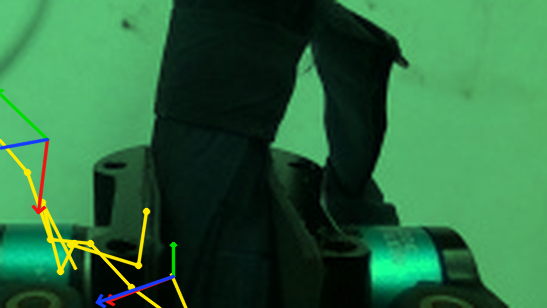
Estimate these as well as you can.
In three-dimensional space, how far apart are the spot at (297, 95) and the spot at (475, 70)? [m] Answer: Between the spot at (297, 95) and the spot at (475, 70), the distance is 0.061m.
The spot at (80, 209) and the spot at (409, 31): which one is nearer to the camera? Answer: When the spot at (80, 209) and the spot at (409, 31) are compared by distance to the camera, the closer is the spot at (80, 209).
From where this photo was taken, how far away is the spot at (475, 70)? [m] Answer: Judging by eye, the spot at (475, 70) is 0.241m from the camera.
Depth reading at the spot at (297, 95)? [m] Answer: The spot at (297, 95) lies at roughly 0.232m from the camera.
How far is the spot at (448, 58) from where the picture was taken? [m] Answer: The distance between the lens and the spot at (448, 58) is 0.243m.
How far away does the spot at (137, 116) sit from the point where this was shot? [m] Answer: Seen from the camera, the spot at (137, 116) lies at a depth of 0.223m.
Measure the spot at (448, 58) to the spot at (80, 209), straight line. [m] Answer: In the real scene, the spot at (448, 58) and the spot at (80, 209) are separated by 0.136m, point to point.
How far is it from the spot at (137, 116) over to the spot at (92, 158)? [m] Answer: Between the spot at (137, 116) and the spot at (92, 158), the distance is 0.022m.
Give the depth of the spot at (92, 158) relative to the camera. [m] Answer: Seen from the camera, the spot at (92, 158) lies at a depth of 0.215m.
